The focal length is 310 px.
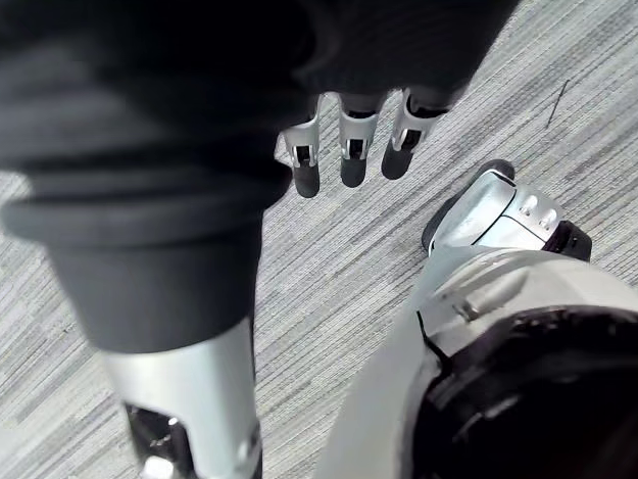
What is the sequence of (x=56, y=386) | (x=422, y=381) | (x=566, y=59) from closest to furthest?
(x=422, y=381), (x=566, y=59), (x=56, y=386)

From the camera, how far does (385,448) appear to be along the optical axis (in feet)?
0.337

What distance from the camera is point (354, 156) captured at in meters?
0.172

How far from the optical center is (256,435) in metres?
0.073

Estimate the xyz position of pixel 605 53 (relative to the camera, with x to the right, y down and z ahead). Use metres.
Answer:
(0.431, -0.279, 0.471)

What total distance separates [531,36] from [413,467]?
24.75 inches

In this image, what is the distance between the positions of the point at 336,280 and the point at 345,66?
1.692ft

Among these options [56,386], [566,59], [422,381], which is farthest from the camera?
[56,386]

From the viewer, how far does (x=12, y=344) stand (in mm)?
744

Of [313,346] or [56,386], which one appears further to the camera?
[56,386]

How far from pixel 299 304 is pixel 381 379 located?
17.73 inches

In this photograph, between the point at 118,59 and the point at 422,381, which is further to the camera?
the point at 422,381

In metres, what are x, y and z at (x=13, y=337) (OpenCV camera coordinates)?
(-0.770, 0.247, 0.743)

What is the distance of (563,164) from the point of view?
19.09 inches

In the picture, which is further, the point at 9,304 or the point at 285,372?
the point at 9,304

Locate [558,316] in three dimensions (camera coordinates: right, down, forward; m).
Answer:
(0.096, 0.031, 0.123)

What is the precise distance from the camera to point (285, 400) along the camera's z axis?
59.2 cm

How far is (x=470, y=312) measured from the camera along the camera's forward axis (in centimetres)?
14.5

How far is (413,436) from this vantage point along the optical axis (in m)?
0.105

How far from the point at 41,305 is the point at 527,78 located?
1.098m

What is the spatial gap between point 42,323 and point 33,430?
291 mm

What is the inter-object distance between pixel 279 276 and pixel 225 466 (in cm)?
53.2

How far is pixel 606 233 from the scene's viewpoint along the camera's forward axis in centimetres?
47.4
